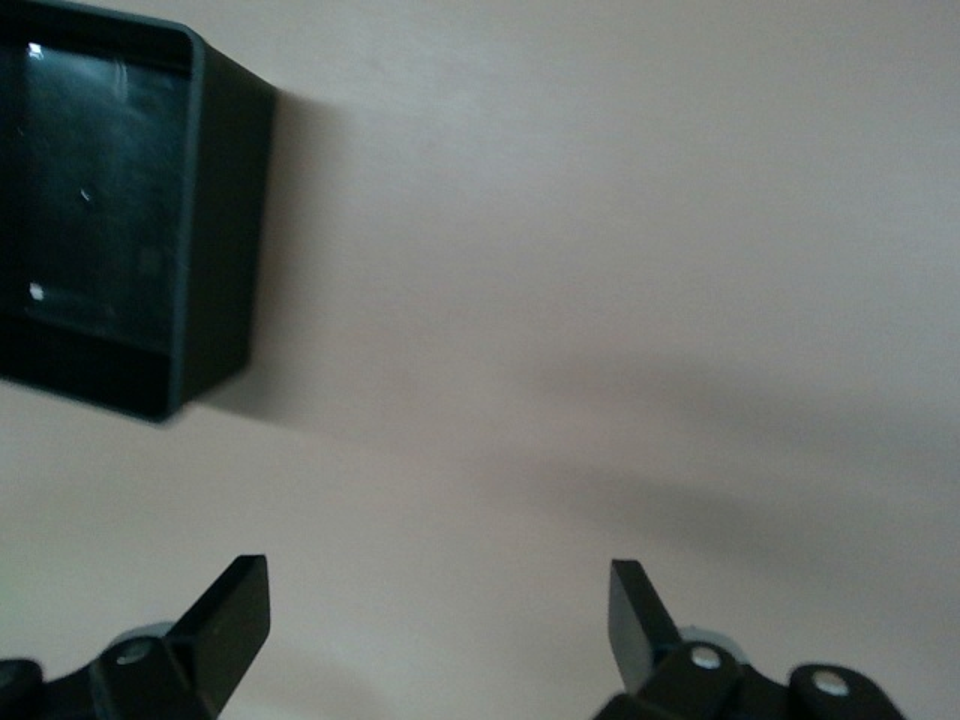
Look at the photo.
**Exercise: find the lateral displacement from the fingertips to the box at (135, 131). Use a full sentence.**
Measured sideways from the fingers, the position of the box at (135, 131) is 9.9 inches to the left.

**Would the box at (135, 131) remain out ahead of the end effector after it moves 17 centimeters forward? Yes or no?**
yes

